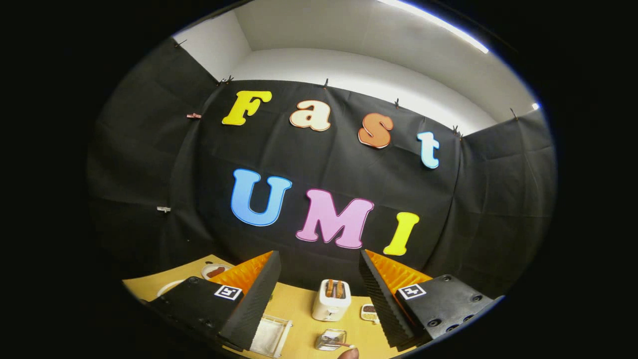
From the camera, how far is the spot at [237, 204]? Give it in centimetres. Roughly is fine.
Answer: around 77 centimetres
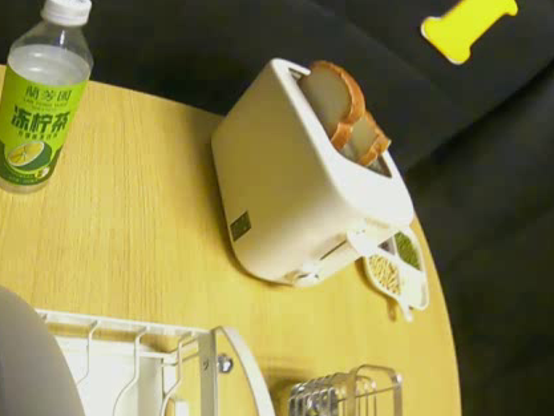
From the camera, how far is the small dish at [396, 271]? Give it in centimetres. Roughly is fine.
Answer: around 62 centimetres
